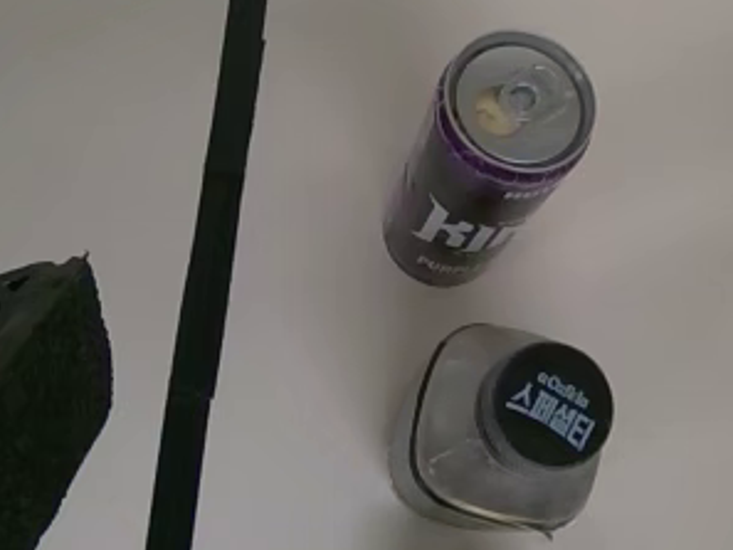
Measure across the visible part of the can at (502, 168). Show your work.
True span ≈ 5.3 cm
Edge pixels: (420, 133), (552, 189)
Span in the image = √((552 − 420)² + (189 − 133)²) = 143 px
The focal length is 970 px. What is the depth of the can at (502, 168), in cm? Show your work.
Distance = focal length × true span / span in the image = 970 × 5.3 / 143 = 36.0 cm
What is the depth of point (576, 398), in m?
0.29
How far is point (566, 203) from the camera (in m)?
0.50
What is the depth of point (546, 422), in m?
0.29
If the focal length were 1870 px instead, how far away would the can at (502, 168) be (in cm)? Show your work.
Distance = focal length × true span / span in the image = 1870 × 5.3 / 143 = 69.3 cm
